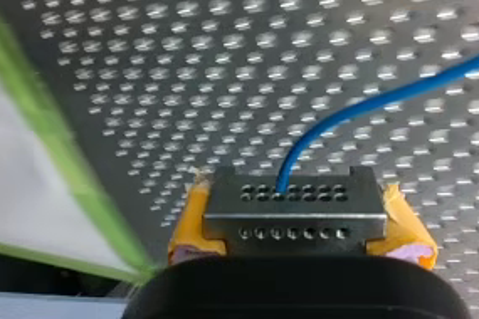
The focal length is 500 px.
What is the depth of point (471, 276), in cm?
32.4
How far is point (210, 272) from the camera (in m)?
0.09
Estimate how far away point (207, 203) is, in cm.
12.5
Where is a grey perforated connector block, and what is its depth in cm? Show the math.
Position in the image: (318, 220)
Endpoints: (205, 212), (383, 210)
Size in pixels = √((383 − 205)² + (212 − 210)²) = 178 px
Physical size ≈ 4.3 cm
Distance = focal length × physical size ÷ size in pixels = 500 × 4.3 ÷ 178 = 12.1 cm
